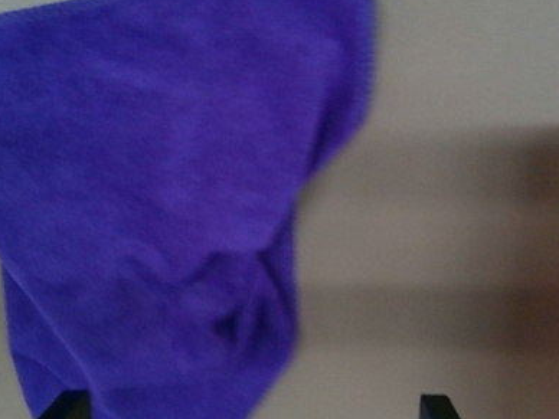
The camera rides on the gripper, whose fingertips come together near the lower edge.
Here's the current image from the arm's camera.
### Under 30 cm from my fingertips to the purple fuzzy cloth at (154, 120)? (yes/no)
yes

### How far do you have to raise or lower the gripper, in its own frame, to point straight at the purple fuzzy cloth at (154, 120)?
8.7 cm up

